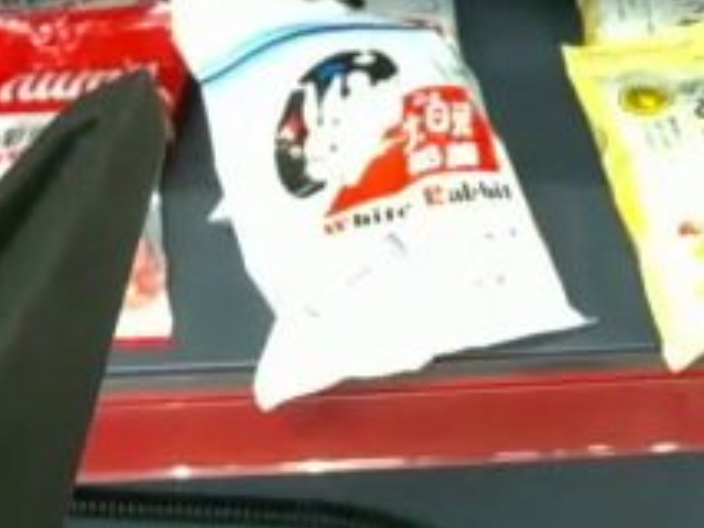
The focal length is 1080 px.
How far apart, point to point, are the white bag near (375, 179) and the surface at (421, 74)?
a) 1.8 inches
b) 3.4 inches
a
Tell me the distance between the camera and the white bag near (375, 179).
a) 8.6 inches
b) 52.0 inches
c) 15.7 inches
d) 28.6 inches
c
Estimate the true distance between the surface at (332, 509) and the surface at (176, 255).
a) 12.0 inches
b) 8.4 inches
a
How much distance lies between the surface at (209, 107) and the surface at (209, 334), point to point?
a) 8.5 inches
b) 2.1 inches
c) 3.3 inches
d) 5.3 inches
c
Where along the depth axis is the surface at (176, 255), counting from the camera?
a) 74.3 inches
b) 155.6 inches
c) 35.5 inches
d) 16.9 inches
d
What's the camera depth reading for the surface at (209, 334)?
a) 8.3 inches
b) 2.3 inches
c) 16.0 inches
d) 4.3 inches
c
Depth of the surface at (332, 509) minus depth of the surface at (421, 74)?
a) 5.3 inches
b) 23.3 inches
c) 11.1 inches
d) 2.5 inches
c
